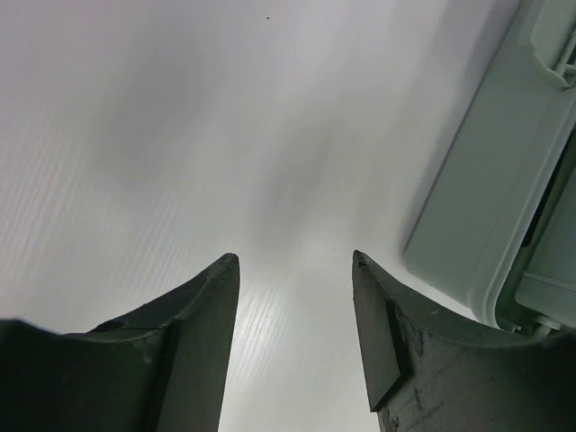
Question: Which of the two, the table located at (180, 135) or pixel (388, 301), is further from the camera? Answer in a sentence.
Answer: Measured from the camera, the farther of the table located at (180, 135) and pixel (388, 301) is the table located at (180, 135).

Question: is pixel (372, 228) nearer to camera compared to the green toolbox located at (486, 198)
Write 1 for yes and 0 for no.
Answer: 0

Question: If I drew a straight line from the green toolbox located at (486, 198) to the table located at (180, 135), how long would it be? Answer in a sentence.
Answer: The segment joining the green toolbox located at (486, 198) and the table located at (180, 135) has a length of 22.6 centimetres.

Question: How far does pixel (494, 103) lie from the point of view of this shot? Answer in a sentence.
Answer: The estimated depth of pixel (494, 103) from the camera is 29.5 centimetres.

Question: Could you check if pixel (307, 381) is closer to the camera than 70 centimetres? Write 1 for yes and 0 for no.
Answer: 1

